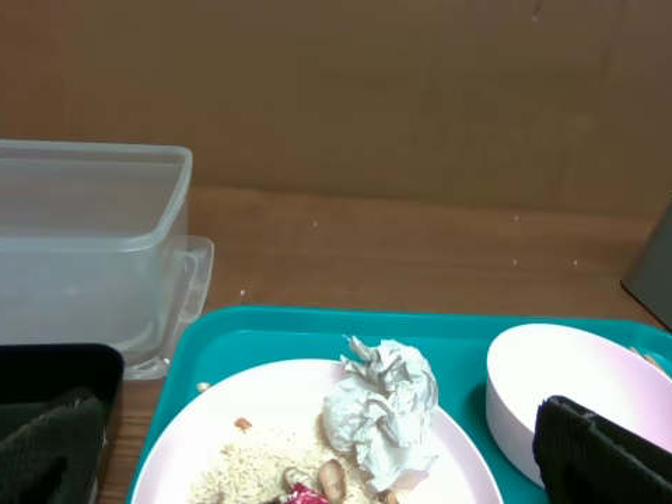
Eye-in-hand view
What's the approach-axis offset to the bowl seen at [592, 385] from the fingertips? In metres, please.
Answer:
0.170 m
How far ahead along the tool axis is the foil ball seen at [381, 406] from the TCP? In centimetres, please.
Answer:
11.4 cm
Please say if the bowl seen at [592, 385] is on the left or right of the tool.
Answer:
right
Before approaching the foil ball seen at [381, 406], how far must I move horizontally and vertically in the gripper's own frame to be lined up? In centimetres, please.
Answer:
right 3.4 cm, down 11.0 cm
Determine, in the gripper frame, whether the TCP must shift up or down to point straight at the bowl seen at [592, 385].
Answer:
down
